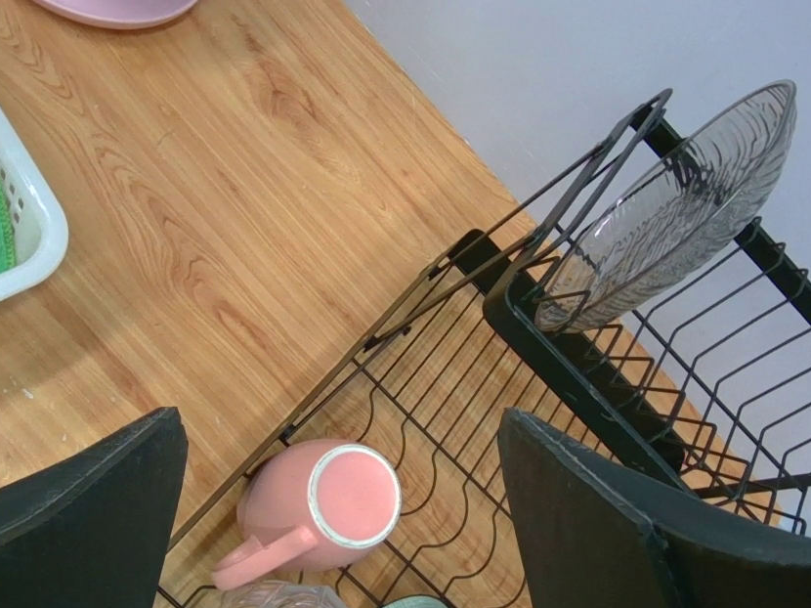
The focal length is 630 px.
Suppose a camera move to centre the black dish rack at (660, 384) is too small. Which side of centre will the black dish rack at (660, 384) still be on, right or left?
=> Right.
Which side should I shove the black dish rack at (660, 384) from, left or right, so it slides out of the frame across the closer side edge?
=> Left.
